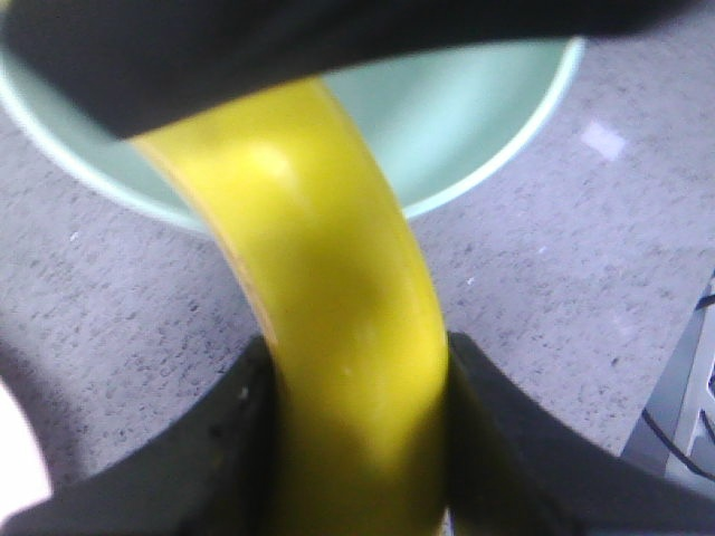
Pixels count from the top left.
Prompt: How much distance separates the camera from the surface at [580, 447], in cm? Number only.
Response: 7.2

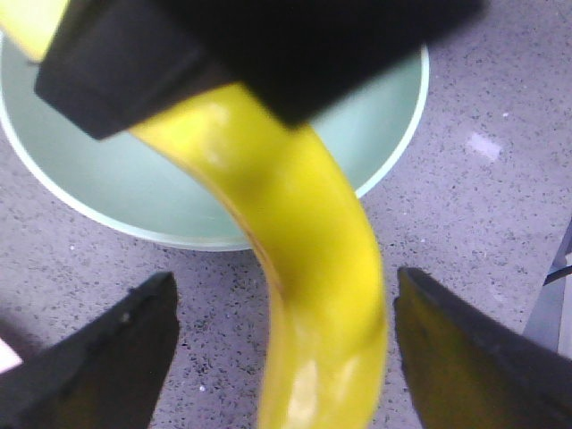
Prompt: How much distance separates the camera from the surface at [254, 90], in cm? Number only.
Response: 8.6

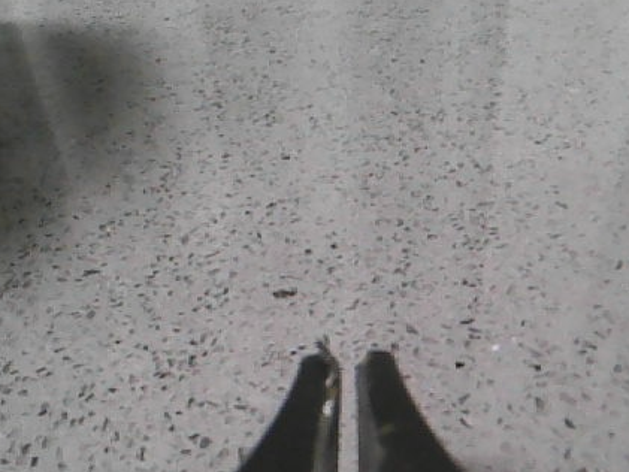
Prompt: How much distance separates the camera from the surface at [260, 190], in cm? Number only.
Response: 22.9

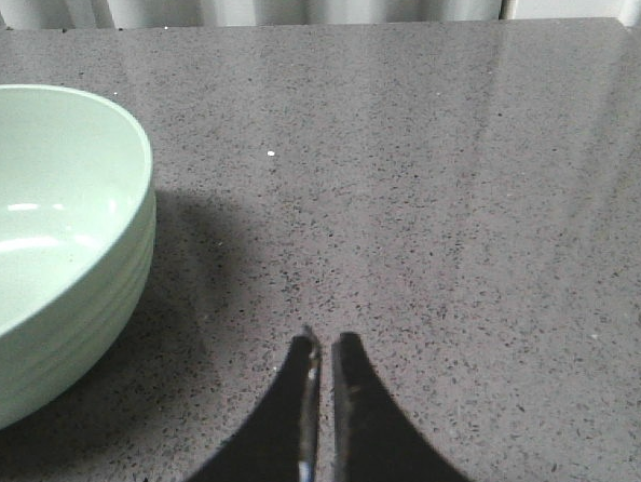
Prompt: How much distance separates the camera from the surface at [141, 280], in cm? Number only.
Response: 24.1

